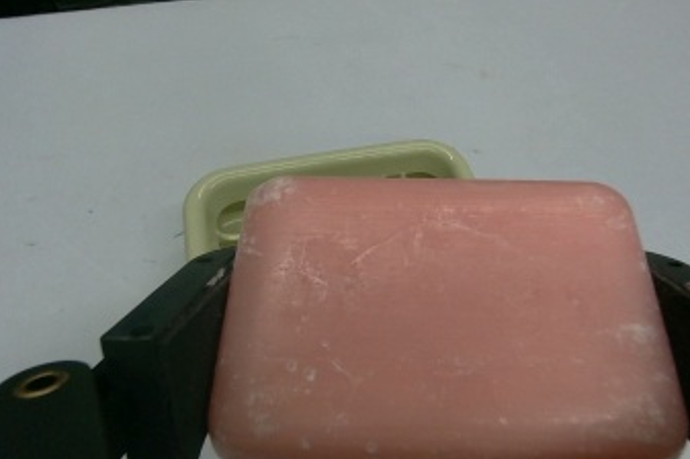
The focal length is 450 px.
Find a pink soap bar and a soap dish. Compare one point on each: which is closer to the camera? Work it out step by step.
Pink soap bar: at (445, 337), depth ≈ 7.1 cm
Soap dish: at (424, 158), depth ≈ 20.5 cm
Compare the depths: 7.1 < 20.5
Closer to the camera: pink soap bar
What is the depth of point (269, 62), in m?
0.274
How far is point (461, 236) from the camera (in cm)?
7.9
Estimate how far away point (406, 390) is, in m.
0.068
